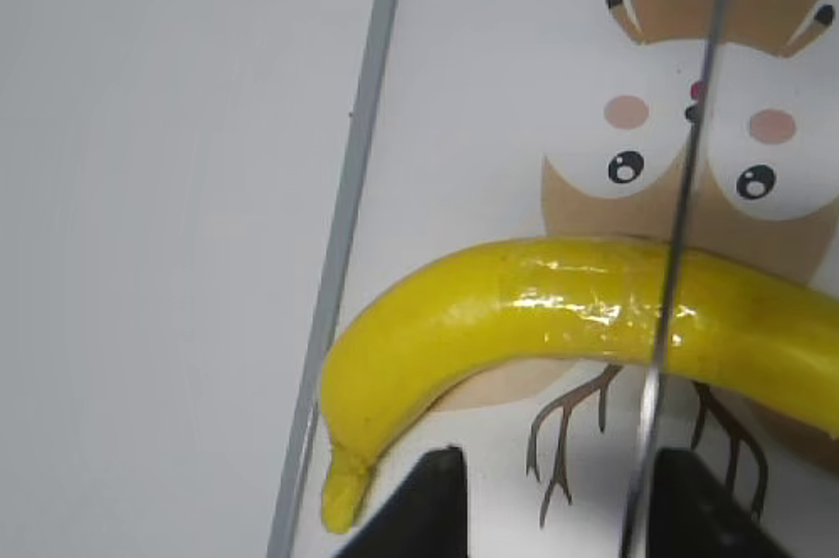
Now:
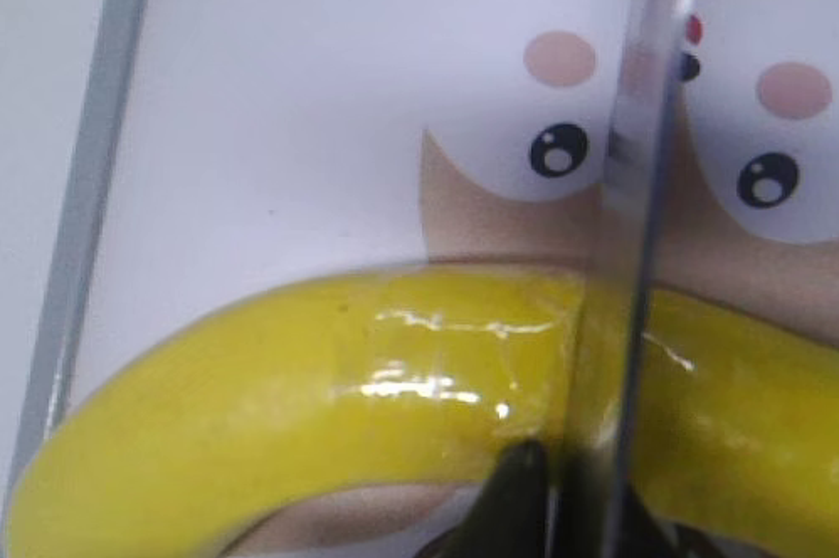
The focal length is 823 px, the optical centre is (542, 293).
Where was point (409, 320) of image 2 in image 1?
[539, 264]
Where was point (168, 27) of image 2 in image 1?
[396, 102]
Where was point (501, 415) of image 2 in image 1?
[592, 318]
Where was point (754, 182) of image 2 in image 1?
[747, 183]
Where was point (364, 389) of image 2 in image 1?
[515, 303]
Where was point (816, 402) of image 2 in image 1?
[771, 308]
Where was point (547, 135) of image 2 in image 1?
[618, 158]
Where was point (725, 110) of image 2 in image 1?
[728, 140]
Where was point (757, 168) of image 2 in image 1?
[749, 175]
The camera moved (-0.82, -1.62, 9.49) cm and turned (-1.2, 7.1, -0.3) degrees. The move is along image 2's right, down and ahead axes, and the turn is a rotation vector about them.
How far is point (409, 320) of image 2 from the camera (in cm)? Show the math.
In image 1: (539, 264)
Lens distortion: small
Corrected for the turn = (539, 264) rotated by (1.2, -7.1, 0.3) degrees = (437, 246)
Parallax in y = 246 - 320 = -74 px
Pixels from centre = 246 - 293 = -47 px
Depth = (focal length * move down - pixels from centre * move ahead) / parallax = (823 * (-1.62) - (-47) * 9.49) / (-74) = (-1333.26 - (-446.03)) / (-74) = -887.23 / (-74) = 12.0 cm
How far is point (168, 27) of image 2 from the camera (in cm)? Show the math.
In image 1: (396, 102)
Lens distortion: small
Corrected for the turn = (396, 102) rotated by (1.2, -7.1, 0.3) degrees = (288, 77)
Parallax in x = 288 - 168 = 120 px
Pixels from centre = 288 - 542 = -254 px
Depth = (focal length * move right - pixels from centre * move ahead) / parallax = (823 * (-0.82) - (-254) * 9.49) / 120 = (-674.86 - (-2410.46)) / 120 = 1735.6 / 120 = 14.5 cm
